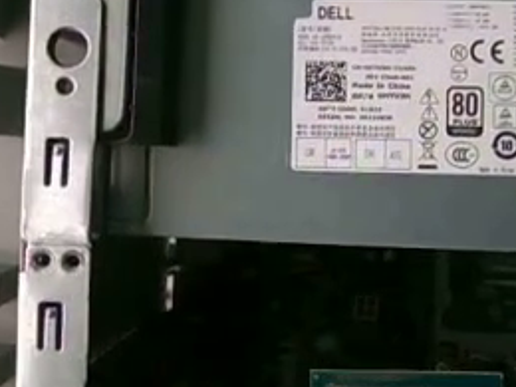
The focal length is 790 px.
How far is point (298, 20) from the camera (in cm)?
19.4
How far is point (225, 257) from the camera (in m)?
0.320
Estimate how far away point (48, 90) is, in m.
0.182
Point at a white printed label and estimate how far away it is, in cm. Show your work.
Location: (409, 86)
Endpoints: (450, 172), (454, 0)
Size in pixels = sqrt((454 - 450)^2 + (172 - 0)^2) = 172 px
Actual size: about 4.2 cm
Distance from the camera = focal length * actual size / size in pixels = 790 * 4.2 / 172 = 19.3 cm
